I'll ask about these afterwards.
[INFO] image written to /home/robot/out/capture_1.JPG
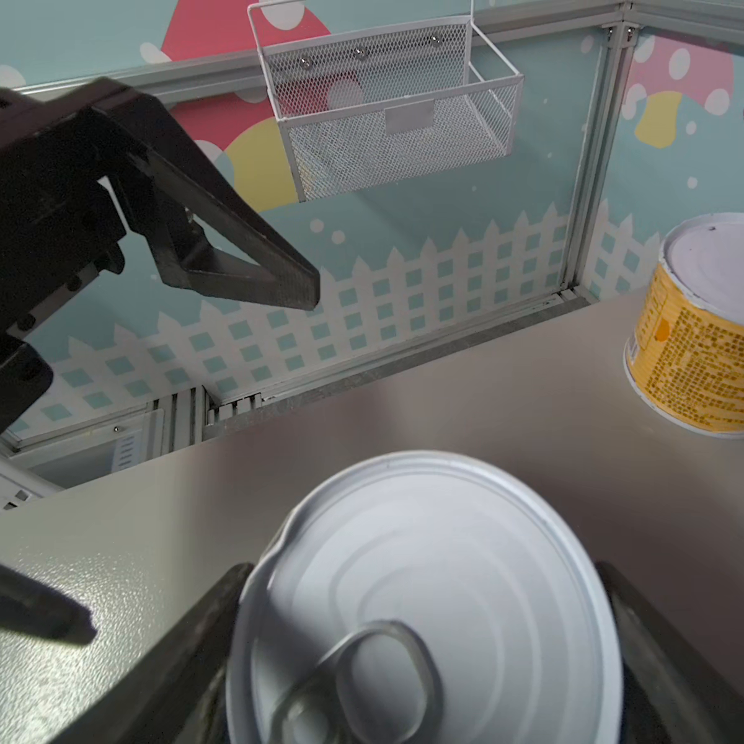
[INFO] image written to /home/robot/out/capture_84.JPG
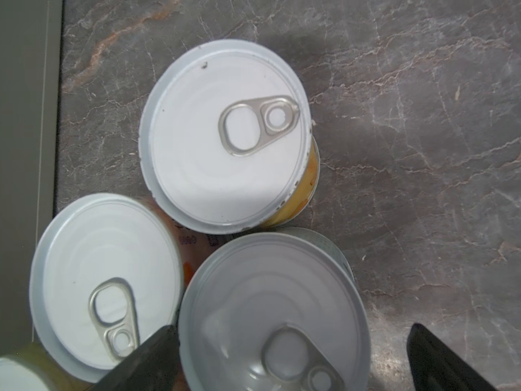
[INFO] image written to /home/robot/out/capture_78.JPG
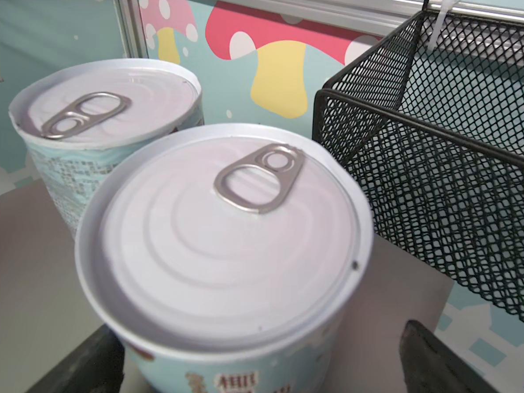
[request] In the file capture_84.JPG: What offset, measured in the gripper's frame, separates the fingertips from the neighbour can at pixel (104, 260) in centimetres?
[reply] Head 8.2 centimetres to the left, 1.9 centimetres up and 2.4 centimetres forward.
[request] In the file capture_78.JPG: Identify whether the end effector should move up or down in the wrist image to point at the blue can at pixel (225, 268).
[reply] It's up.
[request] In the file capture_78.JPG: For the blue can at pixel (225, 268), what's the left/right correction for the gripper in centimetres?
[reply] Just about 0.7 centimetres to the left.
